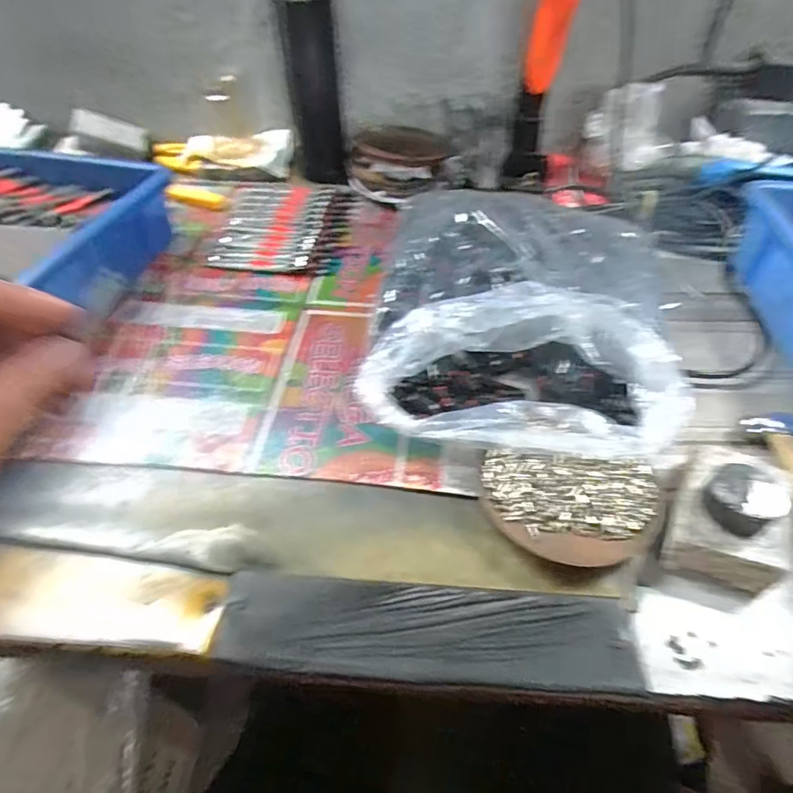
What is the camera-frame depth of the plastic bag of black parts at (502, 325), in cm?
41.4
